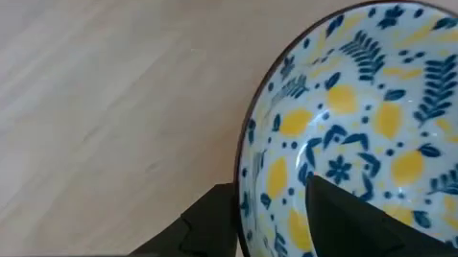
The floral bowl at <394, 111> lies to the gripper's right.
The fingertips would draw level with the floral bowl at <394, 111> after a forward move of 4.0 centimetres.
